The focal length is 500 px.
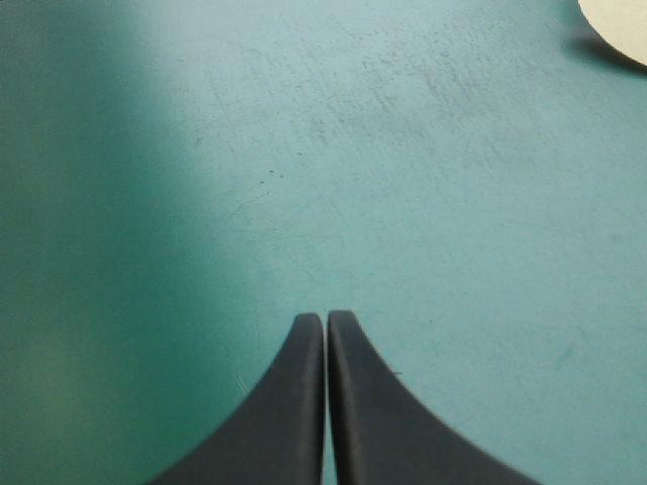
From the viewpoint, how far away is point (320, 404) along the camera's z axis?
0.307ft

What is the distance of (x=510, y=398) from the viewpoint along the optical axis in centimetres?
28.5

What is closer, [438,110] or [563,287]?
[563,287]

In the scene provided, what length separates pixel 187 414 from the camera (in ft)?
0.942

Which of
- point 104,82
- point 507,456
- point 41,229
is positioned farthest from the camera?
point 104,82

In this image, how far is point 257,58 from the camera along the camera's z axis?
1.680 feet

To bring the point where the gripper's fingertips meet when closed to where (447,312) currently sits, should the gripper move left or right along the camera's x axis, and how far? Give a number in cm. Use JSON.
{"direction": "right", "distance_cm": 8.0}

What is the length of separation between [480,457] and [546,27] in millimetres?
554

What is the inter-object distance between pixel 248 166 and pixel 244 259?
0.307ft

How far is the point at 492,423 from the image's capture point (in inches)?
10.91

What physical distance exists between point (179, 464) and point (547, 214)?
14.10 inches

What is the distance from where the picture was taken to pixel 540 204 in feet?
1.230

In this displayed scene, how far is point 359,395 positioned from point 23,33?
0.627 metres

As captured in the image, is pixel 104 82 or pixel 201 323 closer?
pixel 201 323

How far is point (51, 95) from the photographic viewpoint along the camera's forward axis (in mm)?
485

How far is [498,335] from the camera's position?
309 mm

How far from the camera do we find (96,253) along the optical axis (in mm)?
363

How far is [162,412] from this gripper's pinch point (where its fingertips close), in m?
0.208

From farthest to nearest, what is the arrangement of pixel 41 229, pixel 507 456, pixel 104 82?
1. pixel 104 82
2. pixel 41 229
3. pixel 507 456

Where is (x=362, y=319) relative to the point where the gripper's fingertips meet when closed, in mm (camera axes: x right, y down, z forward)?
(26, 34, 200)

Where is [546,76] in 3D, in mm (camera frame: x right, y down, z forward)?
(212, -132, 471)

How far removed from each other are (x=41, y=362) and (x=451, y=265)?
0.883ft

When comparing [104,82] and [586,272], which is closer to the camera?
[586,272]

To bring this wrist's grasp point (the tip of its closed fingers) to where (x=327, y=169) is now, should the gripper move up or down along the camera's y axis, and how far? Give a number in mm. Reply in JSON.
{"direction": "up", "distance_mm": 71}

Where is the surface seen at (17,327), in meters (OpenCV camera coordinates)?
(-0.195, 0.072, 0.327)

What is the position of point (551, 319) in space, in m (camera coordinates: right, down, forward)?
(0.145, 0.064, 0.316)

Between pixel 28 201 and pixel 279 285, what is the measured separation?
21.8 cm
